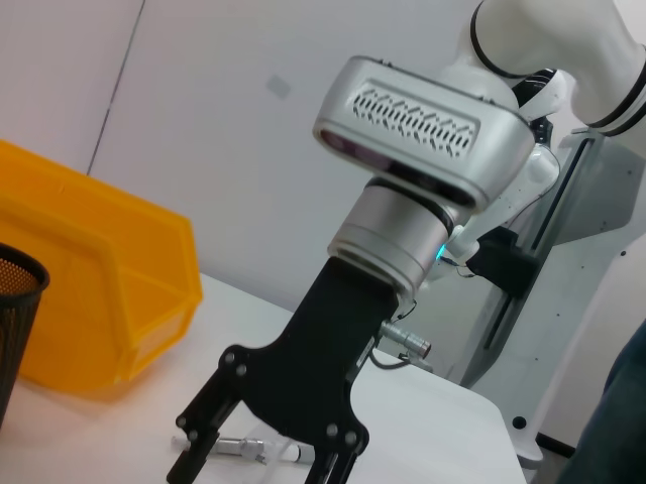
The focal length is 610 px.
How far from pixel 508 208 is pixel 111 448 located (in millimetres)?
1620

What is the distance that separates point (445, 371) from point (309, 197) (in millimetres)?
1509

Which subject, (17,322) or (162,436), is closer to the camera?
(17,322)

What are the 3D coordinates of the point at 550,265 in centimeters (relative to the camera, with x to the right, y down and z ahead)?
(71.7, 6.4, 189.7)

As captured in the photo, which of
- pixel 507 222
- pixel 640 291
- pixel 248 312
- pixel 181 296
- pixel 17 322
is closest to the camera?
pixel 17 322

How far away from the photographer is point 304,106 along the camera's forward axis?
79.2cm

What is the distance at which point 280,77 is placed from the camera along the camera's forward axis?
2.593ft

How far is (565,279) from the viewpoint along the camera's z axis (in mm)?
1893

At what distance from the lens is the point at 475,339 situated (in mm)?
2011

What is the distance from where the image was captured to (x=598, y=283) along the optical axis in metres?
1.883

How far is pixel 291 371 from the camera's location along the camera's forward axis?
0.297 meters

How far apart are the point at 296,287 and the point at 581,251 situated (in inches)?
53.24

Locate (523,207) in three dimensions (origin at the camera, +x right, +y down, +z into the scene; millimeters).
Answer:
(610, -111, 1823)

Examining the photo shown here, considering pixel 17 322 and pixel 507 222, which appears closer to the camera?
pixel 17 322

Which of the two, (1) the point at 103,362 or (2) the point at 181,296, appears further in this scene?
(2) the point at 181,296

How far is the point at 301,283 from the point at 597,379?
2.406m

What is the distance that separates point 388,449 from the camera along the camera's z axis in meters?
0.525

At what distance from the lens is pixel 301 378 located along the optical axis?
0.970 feet

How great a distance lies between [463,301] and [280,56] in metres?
1.505

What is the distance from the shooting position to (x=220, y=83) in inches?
31.43

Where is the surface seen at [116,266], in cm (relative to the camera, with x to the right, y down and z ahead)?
(-12.5, 1.4, 38.5)

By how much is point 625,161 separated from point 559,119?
0.414m

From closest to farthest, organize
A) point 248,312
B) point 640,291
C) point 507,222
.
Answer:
point 248,312 < point 507,222 < point 640,291
